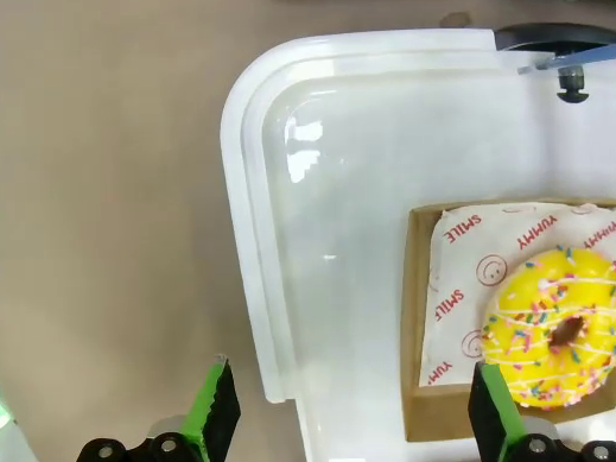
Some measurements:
[request] dist the point at (36, 82) to the point at (150, 65)?
Options: 13.3 centimetres | 8.0 centimetres
[reply] 8.0 centimetres
[request] is the point at (538, 437) nearer to camera compared to the point at (267, 393)
Options: No | Yes
[reply] Yes
[request] What depth does the camera see the point at (548, 233) at?
Options: 13.4 centimetres | 20.9 centimetres
[reply] 20.9 centimetres
[request] Estimate the camera's range to the point at (86, 378).
Options: 50.1 centimetres | 26.0 centimetres
[reply] 26.0 centimetres
[request] The point at (150, 65) — depth?
Options: 37.2 centimetres | 11.6 centimetres | 20.7 centimetres
[reply] 20.7 centimetres
